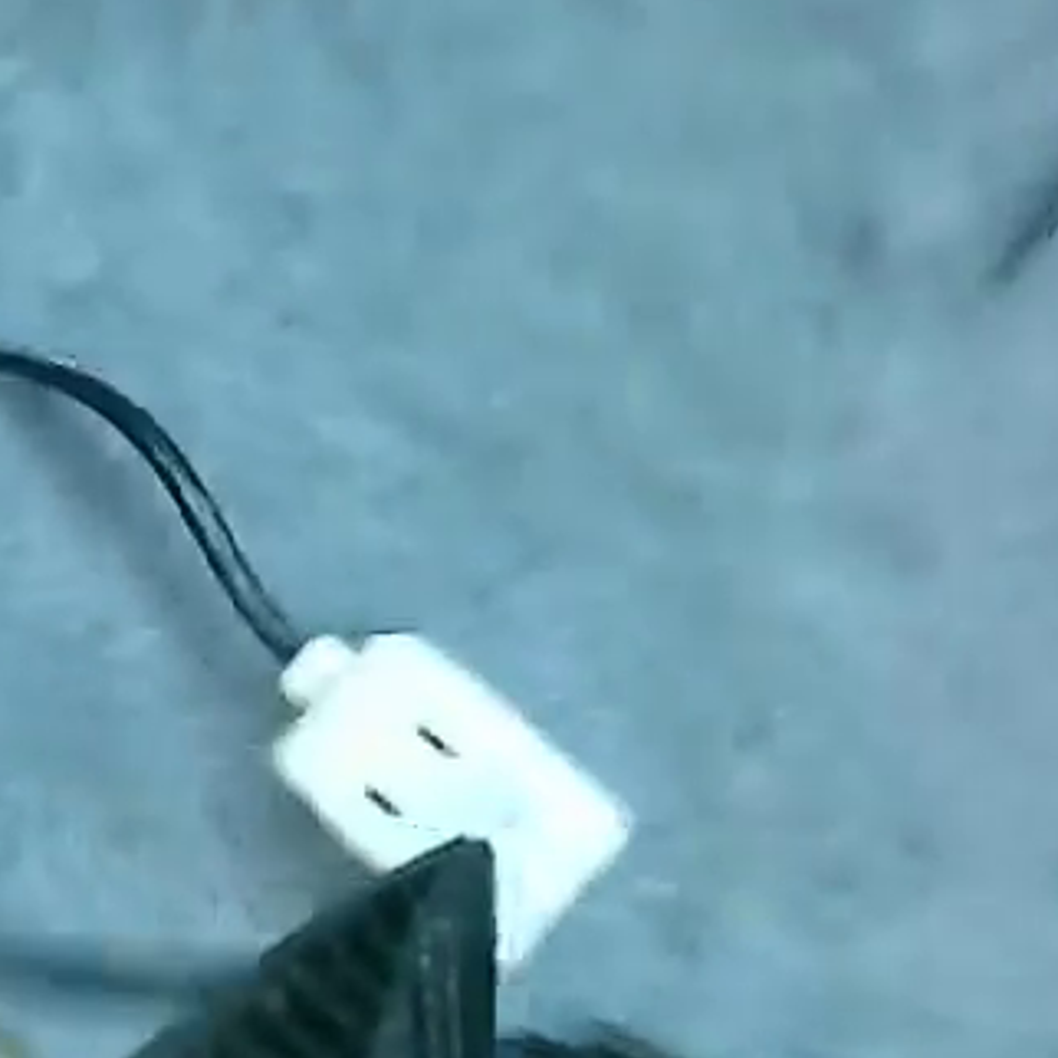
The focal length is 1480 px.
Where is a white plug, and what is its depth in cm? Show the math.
Location: (402, 750)
Opposite edges: (298, 659), (570, 902)
Size in pixels = sqrt((570 - 298)^2 + (902 - 659)^2) = 365 px
Actual size: about 5.5 cm
Depth = focal length * actual size / size in pixels = 1480 * 5.5 / 365 = 22.3 cm
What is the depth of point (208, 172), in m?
0.239
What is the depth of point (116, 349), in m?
0.241
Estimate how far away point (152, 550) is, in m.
0.241
